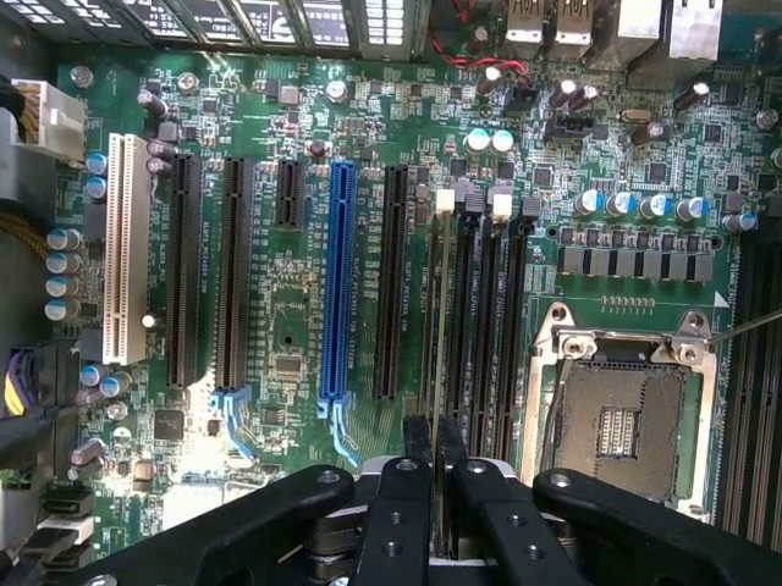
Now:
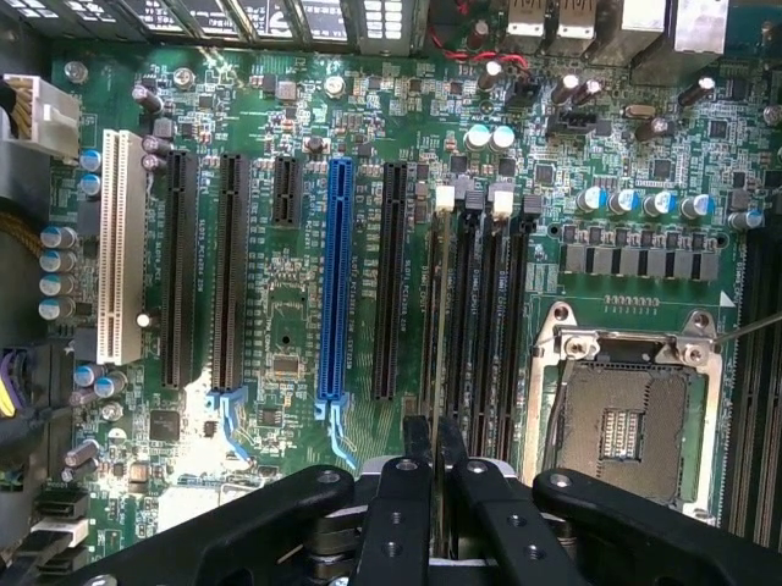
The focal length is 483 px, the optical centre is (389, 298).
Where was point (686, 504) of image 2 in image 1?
[681, 501]
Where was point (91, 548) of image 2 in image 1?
[96, 546]
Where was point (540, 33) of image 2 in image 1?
[538, 39]
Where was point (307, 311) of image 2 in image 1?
[309, 312]
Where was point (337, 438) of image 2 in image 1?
[339, 437]
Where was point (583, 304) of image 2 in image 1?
[580, 305]
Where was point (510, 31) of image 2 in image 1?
[509, 37]
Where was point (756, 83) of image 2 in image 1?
[750, 88]
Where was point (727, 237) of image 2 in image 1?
[721, 239]
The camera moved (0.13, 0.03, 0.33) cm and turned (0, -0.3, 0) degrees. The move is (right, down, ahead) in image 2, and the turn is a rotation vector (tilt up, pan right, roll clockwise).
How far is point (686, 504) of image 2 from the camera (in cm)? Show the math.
In image 1: (681, 501)
Lens distortion: small
Corrected for the turn = (681, 501) rotated by (0, 0.3, 0) degrees = (684, 502)
Shift in x = 684 − 686 = -2 px, too small to triangulate
Depth by eye ≈ 19.1 cm
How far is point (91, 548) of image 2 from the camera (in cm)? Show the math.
In image 1: (96, 546)
Lens distortion: small
Corrected for the turn = (96, 546) rotated by (0, 0.3, 0) degrees = (99, 545)
Shift in x = 99 − 91 = 8 px, too small to triangulate
Depth by eye ≈ 19.2 cm
